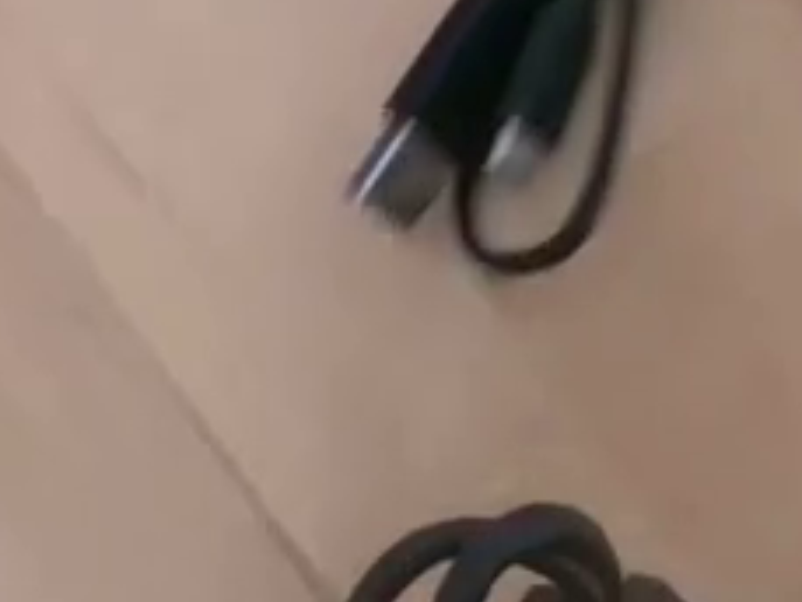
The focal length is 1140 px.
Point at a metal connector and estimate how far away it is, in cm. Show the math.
Position in the image: (401, 180)
Opposite edges: (381, 210), (428, 136)
Apparent size = √((428 − 381)² + (210 − 136)²) = 88 px
Physical size ≈ 1.3 cm
Distance from the camera = focal length × physical size / apparent size = 1140 × 1.3 / 88 = 16.8 cm
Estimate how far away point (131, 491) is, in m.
0.180
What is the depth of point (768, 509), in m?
0.171
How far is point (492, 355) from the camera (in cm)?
17.6
